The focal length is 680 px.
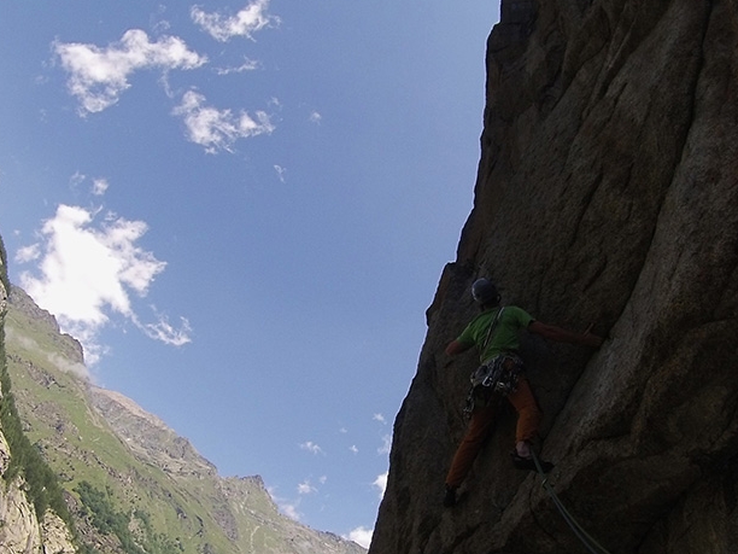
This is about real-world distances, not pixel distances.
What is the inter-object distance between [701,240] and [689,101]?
6.68ft

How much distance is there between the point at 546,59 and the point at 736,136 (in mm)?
5843

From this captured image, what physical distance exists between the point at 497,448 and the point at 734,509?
11.2ft

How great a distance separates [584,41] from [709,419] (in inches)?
258

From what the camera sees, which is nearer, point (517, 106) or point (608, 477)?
point (608, 477)

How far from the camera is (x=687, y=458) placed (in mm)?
6421

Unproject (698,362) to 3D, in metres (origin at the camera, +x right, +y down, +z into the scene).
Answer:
(2.92, 0.77, 6.21)

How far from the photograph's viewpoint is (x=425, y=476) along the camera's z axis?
1098 centimetres

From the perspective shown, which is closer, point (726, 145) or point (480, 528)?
point (726, 145)

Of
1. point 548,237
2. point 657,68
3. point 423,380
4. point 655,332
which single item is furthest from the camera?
point 423,380

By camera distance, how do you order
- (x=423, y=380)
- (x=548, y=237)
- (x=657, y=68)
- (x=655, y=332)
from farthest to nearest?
(x=423, y=380)
(x=548, y=237)
(x=657, y=68)
(x=655, y=332)

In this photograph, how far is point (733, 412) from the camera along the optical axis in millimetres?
6113

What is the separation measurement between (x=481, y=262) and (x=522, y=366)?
341cm

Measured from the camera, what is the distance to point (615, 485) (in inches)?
273

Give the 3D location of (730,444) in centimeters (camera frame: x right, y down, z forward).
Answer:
(318, 149, 615)

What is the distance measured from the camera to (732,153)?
6509 mm

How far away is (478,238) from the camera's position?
13.2 metres

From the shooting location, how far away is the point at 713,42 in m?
7.63

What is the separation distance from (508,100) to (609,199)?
487 centimetres

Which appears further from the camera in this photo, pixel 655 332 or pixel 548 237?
pixel 548 237

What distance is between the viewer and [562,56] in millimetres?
11706

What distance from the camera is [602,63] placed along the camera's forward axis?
10145 mm

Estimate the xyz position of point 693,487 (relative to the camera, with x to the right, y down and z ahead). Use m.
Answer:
(3.14, 2.04, 6.69)
